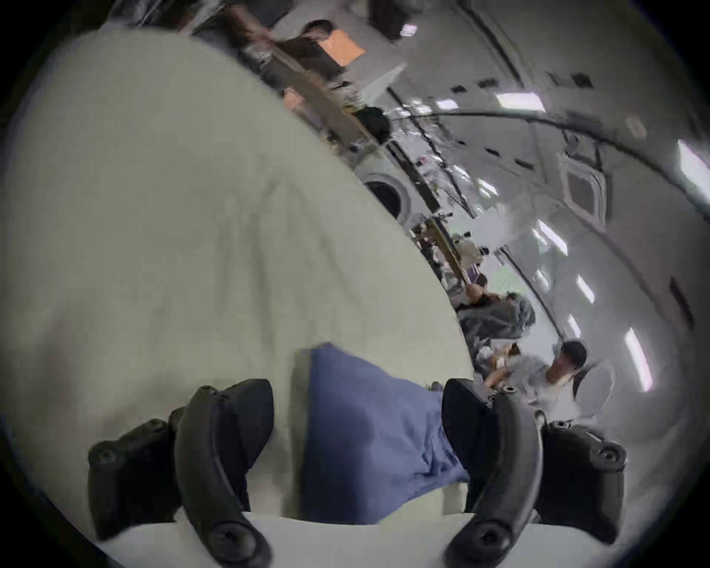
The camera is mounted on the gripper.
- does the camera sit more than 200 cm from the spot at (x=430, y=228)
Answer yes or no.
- No
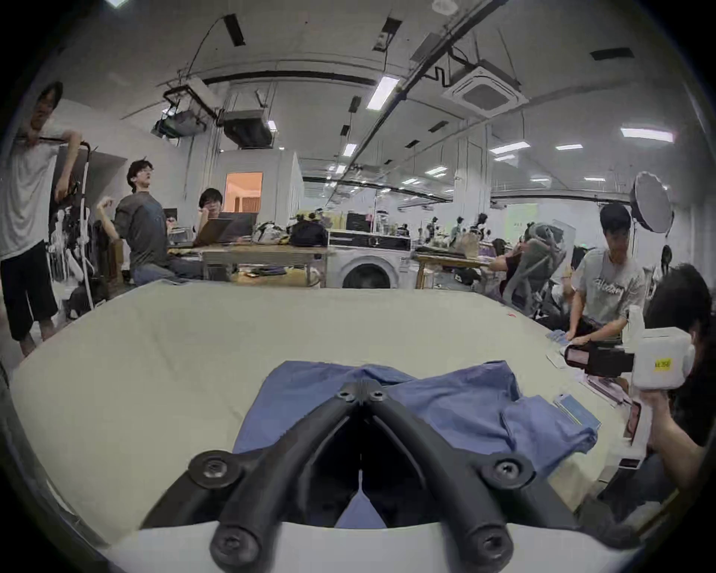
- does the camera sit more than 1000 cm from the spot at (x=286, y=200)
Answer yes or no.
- No
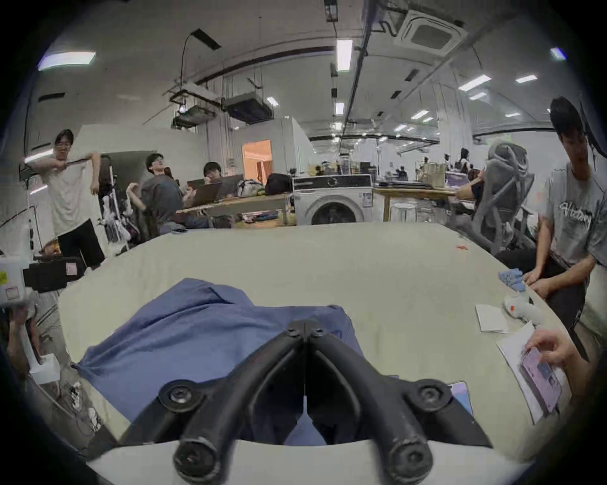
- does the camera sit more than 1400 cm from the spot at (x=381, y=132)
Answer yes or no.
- No
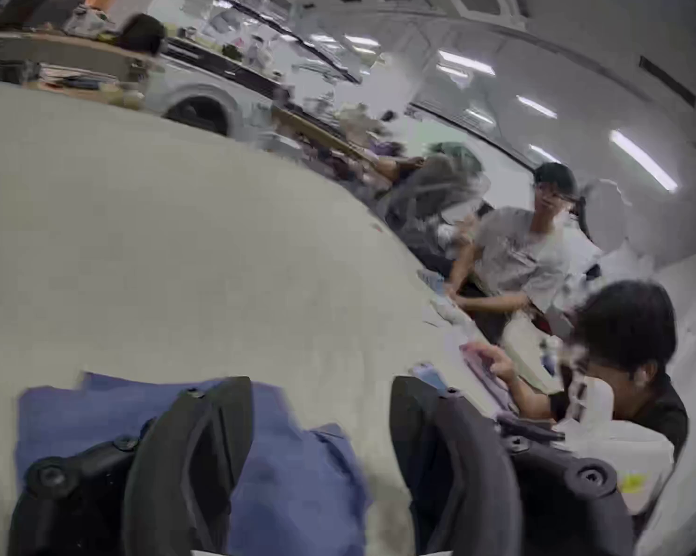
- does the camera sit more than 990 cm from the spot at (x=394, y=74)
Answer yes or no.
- No
